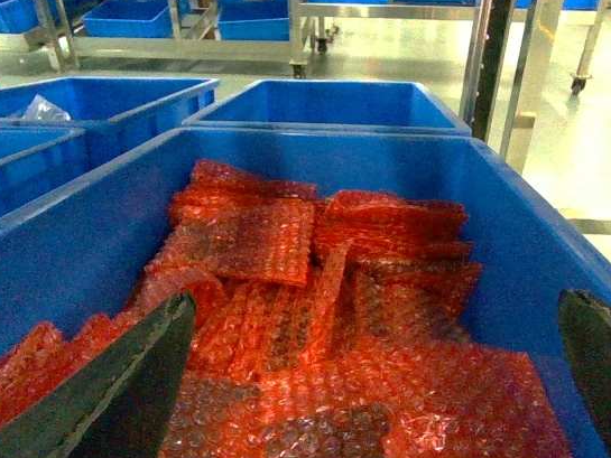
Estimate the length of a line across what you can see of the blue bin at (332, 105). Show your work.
Real size ≈ 34.7 cm
Endpoints: (218, 102), (449, 109)
Size in pixels = √((449 − 218)² + (109 − 102)²) = 231 px
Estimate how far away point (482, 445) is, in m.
0.20
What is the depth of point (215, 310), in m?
0.31
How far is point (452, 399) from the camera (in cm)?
22.3
